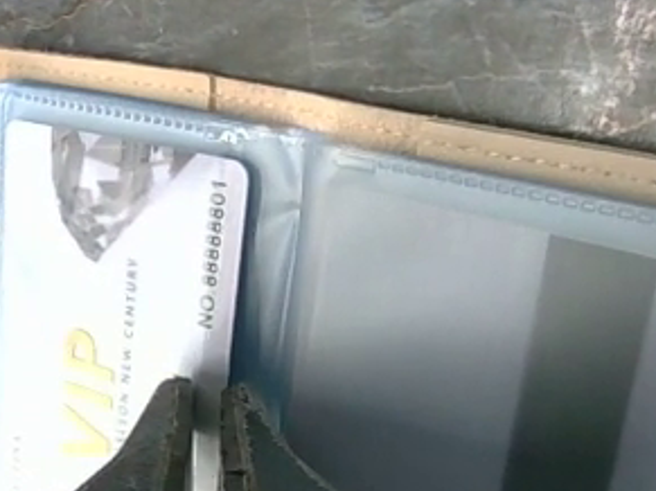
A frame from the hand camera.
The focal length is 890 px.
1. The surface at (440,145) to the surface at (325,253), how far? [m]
0.023 meters
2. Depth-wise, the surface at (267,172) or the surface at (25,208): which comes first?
The surface at (267,172)
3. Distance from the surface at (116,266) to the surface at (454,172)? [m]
0.063 meters
